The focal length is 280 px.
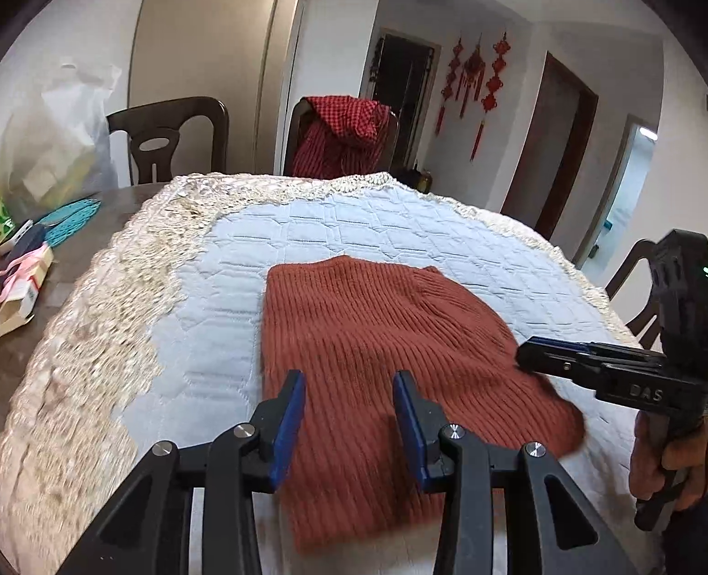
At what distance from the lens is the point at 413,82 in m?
2.863

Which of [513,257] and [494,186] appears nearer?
[513,257]

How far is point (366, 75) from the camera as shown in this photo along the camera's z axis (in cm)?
255.7

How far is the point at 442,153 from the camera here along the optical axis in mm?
2883

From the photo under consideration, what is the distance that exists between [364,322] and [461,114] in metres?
3.139

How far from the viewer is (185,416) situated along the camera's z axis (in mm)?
130

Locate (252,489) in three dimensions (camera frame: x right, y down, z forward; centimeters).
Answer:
(-2.8, 5.6, 6.0)

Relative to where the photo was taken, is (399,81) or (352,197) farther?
(399,81)

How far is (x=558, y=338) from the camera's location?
260 millimetres

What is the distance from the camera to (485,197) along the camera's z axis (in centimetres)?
224.1

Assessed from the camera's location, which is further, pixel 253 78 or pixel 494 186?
pixel 494 186

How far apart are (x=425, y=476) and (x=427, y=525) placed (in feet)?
0.160

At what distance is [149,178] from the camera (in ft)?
1.781

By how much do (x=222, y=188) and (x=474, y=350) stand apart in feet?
1.462

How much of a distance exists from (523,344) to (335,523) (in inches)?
6.26

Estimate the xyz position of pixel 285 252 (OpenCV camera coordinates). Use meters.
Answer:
(-0.071, -0.037, 0.285)

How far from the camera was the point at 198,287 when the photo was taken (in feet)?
0.712

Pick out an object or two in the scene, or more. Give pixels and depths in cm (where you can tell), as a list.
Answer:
- chair (177, 135): 52.5 cm
- rust knit (388, 355): 14.8 cm
- pale blue quilted cloth (305, 227): 33.4 cm
- small box (24, 291)
- white bag (53, 140)
- red cloth (342, 135): 85.3 cm
